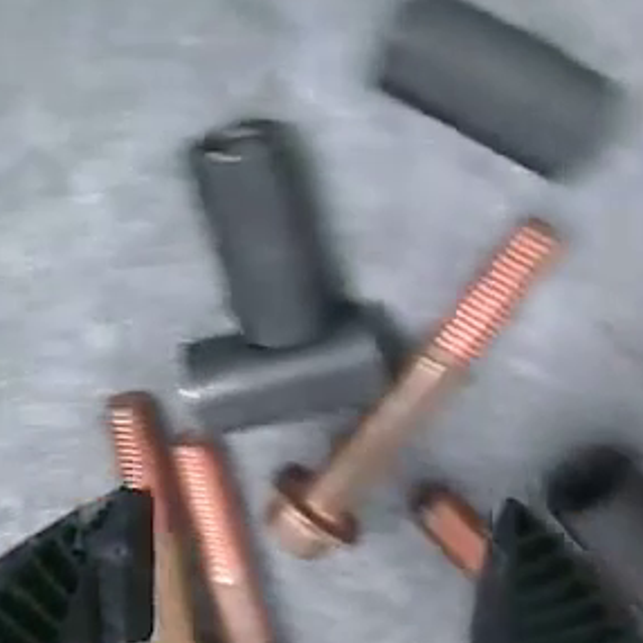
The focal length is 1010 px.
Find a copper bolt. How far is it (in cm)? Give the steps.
Location: (311, 515)
Edges: (288, 547), (499, 247)
Span in pixels = √((499 - 288)² + (547 - 247)²) = 367 px
Real span ≈ 6.8 cm
Distance = focal length × real span / span in pixels = 1010 × 6.8 / 367 = 18.7 cm
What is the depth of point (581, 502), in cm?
19.2
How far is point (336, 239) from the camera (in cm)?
18.3
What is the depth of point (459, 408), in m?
0.197
